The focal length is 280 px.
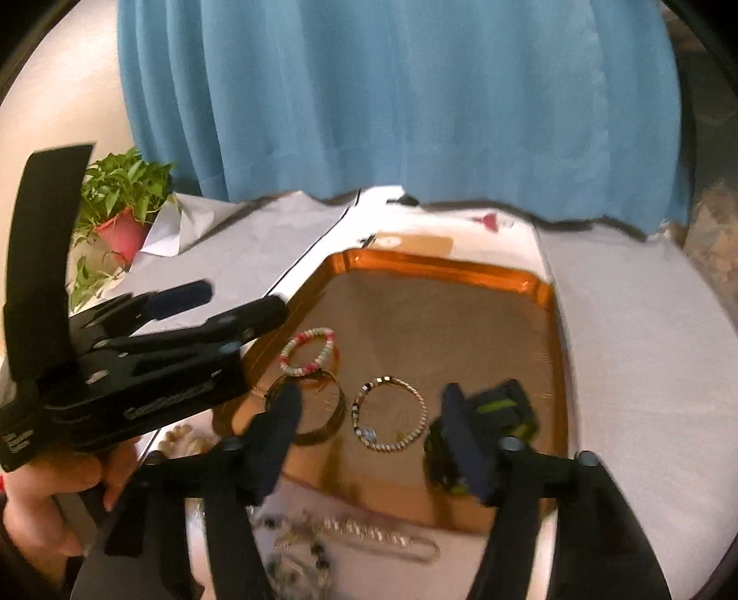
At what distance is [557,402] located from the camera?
164mm

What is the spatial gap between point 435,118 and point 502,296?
269 mm

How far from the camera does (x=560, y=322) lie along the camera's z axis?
20.6cm

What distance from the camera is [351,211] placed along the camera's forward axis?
491mm

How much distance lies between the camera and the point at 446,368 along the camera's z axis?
0.21 metres

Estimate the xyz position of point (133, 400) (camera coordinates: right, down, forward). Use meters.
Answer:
(-0.075, 0.028, 0.063)

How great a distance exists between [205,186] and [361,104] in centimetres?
40.5

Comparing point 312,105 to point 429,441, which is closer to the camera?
point 429,441

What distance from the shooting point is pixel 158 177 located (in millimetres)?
448

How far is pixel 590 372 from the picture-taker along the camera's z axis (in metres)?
0.18

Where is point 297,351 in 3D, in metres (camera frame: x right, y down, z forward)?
(-0.064, 0.035, 0.245)

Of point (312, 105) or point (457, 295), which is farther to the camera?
point (312, 105)

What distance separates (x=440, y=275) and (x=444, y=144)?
212 millimetres

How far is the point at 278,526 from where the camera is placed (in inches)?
5.07

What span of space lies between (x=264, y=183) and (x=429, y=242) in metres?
0.41

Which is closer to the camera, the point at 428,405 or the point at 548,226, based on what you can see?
the point at 428,405

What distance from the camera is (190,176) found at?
1.810 feet

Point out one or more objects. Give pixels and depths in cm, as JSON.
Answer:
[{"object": "tray", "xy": [443, 266], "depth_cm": 30.3}]
